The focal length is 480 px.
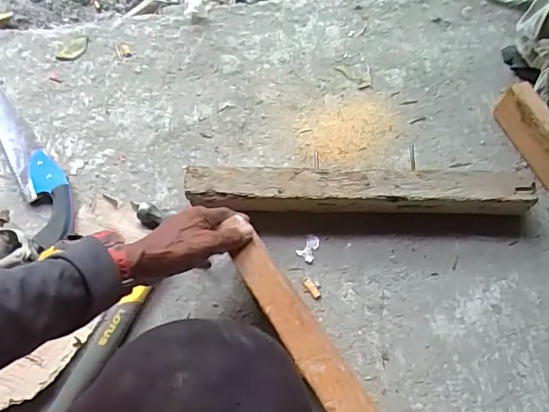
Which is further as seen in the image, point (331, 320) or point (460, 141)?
point (460, 141)

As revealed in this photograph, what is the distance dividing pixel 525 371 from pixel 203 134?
0.561 metres

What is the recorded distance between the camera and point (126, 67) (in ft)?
2.743

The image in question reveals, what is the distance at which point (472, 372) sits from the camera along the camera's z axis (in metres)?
0.615

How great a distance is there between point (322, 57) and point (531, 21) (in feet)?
1.065

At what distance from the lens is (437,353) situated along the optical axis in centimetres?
62.5

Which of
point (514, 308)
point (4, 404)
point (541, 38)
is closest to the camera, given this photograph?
point (4, 404)

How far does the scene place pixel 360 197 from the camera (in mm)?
665

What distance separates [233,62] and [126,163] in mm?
250

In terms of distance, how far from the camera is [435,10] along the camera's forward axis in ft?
2.913

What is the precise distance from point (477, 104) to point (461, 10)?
0.691ft

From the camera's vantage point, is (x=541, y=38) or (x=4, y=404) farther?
(x=541, y=38)

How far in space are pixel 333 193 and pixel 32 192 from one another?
44.3 centimetres

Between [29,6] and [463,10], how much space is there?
82.5 centimetres

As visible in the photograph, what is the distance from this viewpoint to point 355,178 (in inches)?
26.30

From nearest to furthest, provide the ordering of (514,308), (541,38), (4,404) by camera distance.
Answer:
(4,404)
(514,308)
(541,38)

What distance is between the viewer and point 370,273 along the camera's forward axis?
0.673 m

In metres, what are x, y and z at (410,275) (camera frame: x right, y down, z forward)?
(0.188, 0.096, 0.669)

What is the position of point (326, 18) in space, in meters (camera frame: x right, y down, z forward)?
(0.094, -0.339, 0.876)

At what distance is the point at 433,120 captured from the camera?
0.789 metres

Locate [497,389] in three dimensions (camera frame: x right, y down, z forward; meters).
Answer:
(0.280, 0.230, 0.605)

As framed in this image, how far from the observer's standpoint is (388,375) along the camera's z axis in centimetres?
61.4

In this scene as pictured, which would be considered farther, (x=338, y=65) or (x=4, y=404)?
(x=338, y=65)
